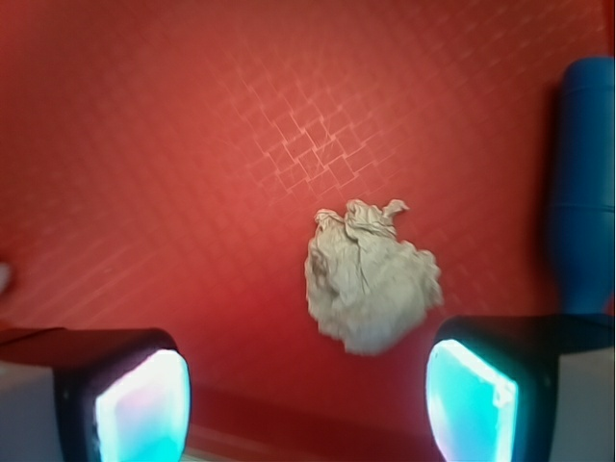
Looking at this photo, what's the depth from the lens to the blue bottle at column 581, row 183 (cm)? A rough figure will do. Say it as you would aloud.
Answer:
ten centimetres
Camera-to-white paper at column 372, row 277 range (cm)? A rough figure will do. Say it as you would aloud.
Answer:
ten centimetres
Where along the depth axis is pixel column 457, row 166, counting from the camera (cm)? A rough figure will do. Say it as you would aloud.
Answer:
twelve centimetres
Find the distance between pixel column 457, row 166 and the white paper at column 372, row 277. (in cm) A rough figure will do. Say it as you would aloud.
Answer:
six centimetres
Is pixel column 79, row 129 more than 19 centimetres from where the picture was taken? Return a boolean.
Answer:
false
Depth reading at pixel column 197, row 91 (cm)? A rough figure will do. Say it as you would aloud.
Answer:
thirteen centimetres
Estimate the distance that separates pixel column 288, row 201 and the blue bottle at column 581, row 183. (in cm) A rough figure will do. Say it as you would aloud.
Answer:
ten centimetres
